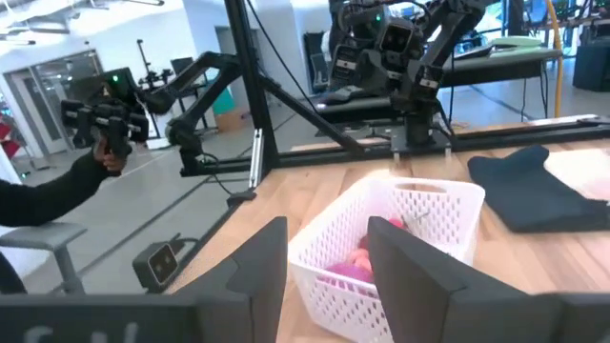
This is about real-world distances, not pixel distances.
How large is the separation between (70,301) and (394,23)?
21.74 inches

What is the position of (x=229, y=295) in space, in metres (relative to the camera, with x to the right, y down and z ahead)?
(-0.013, 0.022, 0.056)

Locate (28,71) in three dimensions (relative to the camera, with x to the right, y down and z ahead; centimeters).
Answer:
(-395.5, -146.7, 440.7)

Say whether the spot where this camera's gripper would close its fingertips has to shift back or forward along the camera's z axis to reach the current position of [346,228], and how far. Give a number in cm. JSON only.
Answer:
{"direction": "forward", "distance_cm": 26.3}

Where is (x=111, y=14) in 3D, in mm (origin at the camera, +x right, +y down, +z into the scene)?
(-2836, -2367, 4549)

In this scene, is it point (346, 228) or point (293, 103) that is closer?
point (346, 228)

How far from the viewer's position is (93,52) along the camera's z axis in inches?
180.72

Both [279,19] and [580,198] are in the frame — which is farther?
[279,19]

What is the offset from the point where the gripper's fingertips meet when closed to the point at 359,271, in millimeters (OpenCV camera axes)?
(48, 81, 205)

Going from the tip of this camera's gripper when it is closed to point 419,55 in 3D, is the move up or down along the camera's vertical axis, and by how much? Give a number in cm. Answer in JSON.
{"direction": "up", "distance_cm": 21.5}

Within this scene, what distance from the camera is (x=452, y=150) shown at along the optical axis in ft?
2.222

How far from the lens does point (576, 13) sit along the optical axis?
389.2 cm

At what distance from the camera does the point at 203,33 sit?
501.6cm

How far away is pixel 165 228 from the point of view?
2507 mm

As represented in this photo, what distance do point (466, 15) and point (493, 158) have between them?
0.811ft

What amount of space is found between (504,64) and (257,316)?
3.479 feet

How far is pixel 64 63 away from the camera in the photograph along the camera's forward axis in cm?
449.4

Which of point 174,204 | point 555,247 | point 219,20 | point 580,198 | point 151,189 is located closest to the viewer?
point 555,247

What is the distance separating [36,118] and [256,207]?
221.43 inches

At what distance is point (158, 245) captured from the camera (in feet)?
1.361

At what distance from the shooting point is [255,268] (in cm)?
6.7

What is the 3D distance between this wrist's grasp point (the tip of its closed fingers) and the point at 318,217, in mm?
222

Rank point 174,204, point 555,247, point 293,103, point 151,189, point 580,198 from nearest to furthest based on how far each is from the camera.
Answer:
point 555,247 → point 580,198 → point 293,103 → point 174,204 → point 151,189

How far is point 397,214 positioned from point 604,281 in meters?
0.198

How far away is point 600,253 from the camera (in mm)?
324

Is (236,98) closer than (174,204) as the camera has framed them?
No

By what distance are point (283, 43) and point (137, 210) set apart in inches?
136.24
